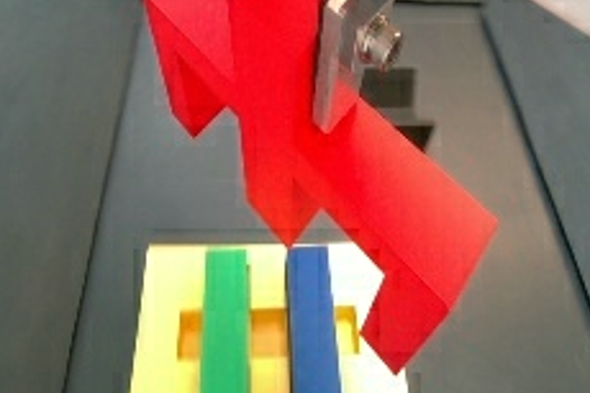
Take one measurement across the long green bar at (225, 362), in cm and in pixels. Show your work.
True size ≈ 3.6 cm
Edge pixels: (201, 362), (247, 362)
Size in pixels = 247 − 201 = 46 px
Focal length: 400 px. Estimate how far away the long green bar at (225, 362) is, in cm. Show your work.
Depth = focal length × true size / size in pixels = 400 × 3.6 / 46 = 31.3 cm
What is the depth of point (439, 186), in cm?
14.4
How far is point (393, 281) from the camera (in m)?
0.144
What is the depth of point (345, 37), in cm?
11.9
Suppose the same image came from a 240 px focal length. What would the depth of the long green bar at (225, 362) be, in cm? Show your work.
Depth = focal length × true size / size in pixels = 240 × 3.6 / 46 = 18.8 cm
